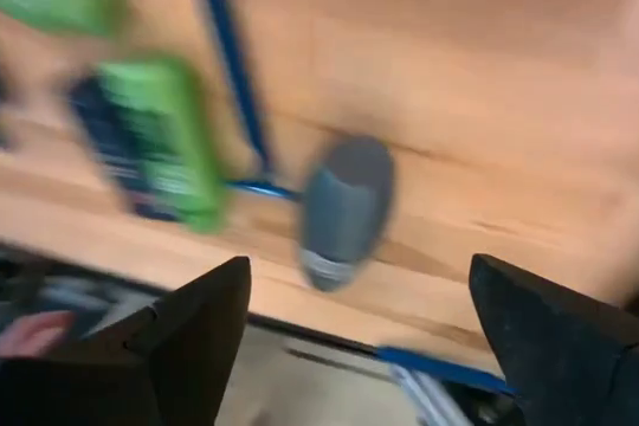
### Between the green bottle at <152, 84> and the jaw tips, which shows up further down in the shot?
the jaw tips

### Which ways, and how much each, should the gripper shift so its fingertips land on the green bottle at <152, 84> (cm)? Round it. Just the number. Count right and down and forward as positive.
[-9, -5, 8]

